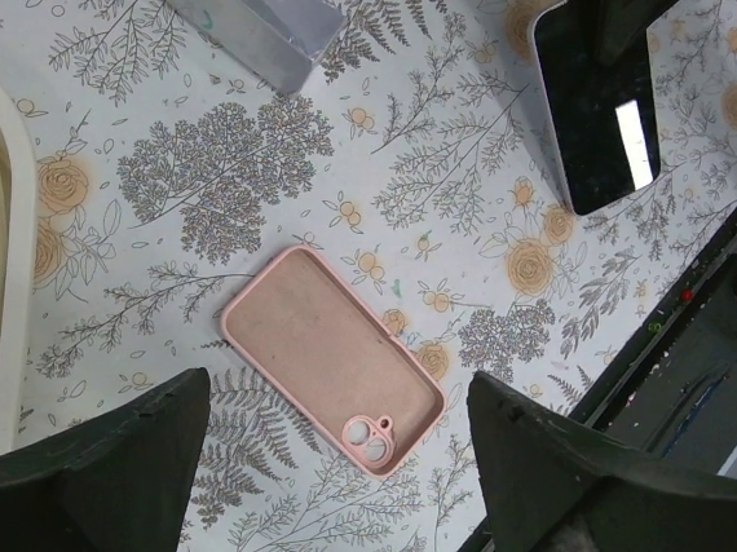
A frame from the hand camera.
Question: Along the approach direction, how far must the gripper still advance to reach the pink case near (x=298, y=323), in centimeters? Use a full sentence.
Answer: Measured along the approach axis, the fingertips are short of the pink case near (x=298, y=323) by 11.7 centimeters.

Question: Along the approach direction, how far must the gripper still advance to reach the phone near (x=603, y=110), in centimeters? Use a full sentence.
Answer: Measured along the approach axis, the fingertips are short of the phone near (x=603, y=110) by 24.4 centimeters.

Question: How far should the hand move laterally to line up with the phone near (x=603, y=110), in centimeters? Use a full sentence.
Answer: Compared with the fingertips, the phone near (x=603, y=110) sits off to the side by 17.8 centimeters to the right.

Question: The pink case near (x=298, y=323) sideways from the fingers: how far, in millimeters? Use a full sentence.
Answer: For the fingers to line up with the pink case near (x=298, y=323), the hand should shift 26 millimeters to the left.

